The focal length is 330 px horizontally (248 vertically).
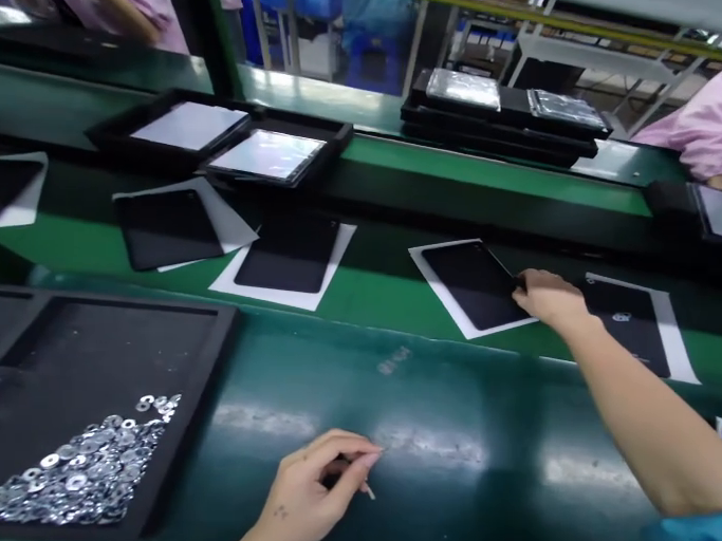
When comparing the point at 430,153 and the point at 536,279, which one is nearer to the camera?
the point at 536,279

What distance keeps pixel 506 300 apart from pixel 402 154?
51.8cm

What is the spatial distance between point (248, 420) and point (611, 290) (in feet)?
2.047

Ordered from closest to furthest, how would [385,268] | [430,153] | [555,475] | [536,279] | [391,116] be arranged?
[555,475], [536,279], [385,268], [430,153], [391,116]

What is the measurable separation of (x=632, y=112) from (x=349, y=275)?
122.57 inches

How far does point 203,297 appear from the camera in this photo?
1.552 ft

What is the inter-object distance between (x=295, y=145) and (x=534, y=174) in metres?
0.552

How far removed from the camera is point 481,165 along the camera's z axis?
2.646ft

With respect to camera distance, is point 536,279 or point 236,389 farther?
point 536,279

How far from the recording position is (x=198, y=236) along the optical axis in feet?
1.840

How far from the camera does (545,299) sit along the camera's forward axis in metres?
0.436

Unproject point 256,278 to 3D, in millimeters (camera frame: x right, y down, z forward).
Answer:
(-154, 18, 509)

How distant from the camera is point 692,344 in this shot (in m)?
0.479

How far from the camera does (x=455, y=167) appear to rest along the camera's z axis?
792mm

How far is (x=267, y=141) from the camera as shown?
0.700 m

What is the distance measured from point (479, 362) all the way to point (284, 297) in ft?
0.991

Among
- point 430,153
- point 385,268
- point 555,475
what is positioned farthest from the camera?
point 430,153

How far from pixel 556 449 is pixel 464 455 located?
12.1cm

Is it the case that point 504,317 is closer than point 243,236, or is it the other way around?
point 504,317

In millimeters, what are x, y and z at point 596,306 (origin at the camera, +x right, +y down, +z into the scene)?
(397, 81, 519)

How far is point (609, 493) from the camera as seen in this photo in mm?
323

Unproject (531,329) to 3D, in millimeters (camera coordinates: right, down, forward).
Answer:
(264, 120, 478)

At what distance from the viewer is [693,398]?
1.310 ft
